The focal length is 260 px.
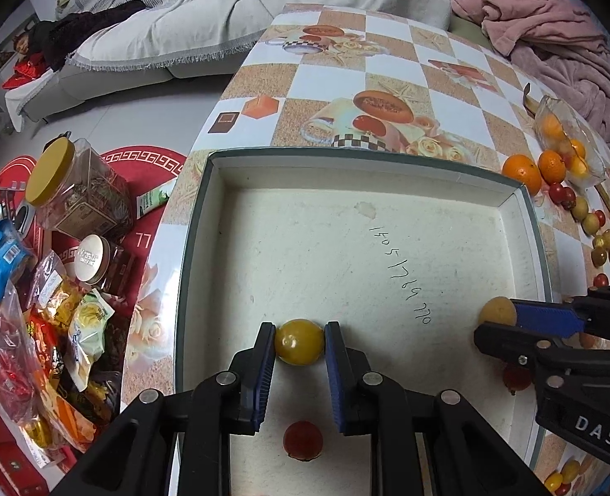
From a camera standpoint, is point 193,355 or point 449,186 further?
point 449,186

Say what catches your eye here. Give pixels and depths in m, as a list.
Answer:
- red tomato (303,440): 0.094 m
- yellow cherry tomato (299,341): 0.109 m
- white box lid (340,246): 0.143 m

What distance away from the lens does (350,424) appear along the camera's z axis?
62 millimetres

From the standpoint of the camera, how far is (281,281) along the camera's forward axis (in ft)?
0.447

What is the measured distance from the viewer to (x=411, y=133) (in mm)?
179

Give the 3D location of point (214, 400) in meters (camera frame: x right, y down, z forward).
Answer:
(-0.028, 0.046, 0.064)

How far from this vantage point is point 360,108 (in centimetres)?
18.6

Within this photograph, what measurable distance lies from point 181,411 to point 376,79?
280 mm

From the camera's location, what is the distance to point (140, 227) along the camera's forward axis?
362 mm

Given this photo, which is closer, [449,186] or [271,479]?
[271,479]

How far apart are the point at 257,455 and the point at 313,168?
6.44 inches

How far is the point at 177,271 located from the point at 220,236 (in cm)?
3.6

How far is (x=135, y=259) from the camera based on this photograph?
13.42 inches

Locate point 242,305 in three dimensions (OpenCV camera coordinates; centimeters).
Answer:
(-3.3, 3.0, 13.2)

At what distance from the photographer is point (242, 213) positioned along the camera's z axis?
151 millimetres

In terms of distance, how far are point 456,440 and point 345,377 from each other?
0.145 ft

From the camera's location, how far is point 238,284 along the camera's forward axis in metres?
0.136

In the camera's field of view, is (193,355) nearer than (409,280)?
Yes
